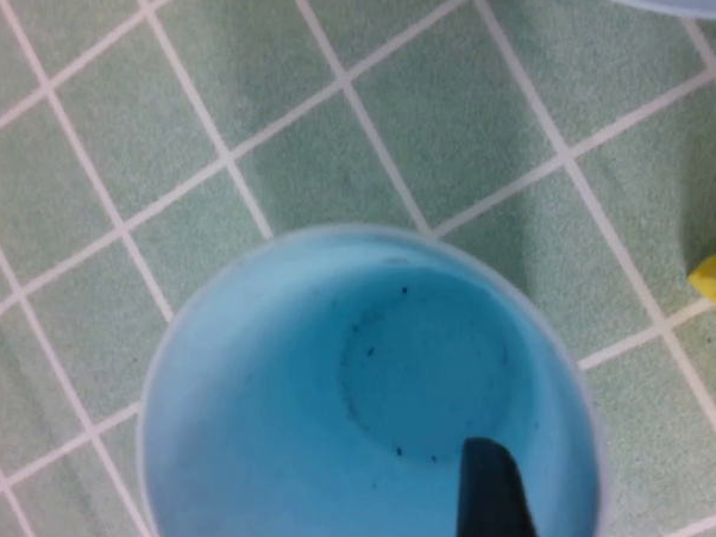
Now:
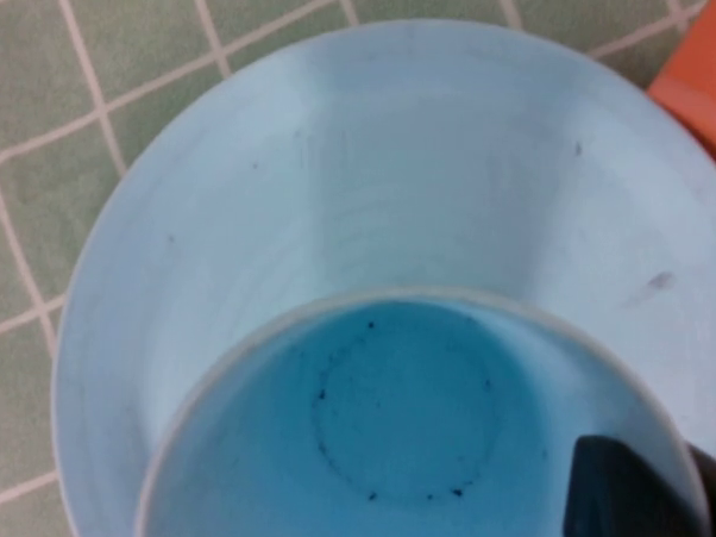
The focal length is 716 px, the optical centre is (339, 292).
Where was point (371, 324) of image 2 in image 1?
moved
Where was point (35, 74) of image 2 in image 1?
out of view
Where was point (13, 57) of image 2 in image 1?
out of view
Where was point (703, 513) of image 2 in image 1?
on the gripper
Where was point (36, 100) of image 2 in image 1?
out of view
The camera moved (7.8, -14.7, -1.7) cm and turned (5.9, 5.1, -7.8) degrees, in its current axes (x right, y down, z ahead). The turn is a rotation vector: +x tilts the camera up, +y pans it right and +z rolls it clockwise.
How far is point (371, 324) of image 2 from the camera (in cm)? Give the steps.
Match in image 1: it moved, so can't triangulate
Estimated depth ≈ 19.8 cm
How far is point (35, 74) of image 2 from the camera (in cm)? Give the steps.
Match in image 1: out of view, so can't triangulate
Estimated depth ≈ 23.7 cm
